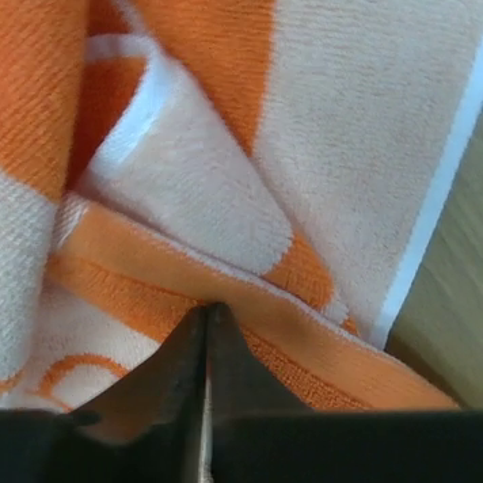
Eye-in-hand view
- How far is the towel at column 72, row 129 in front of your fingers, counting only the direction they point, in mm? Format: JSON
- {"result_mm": 10}
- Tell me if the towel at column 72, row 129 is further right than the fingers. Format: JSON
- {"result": false}
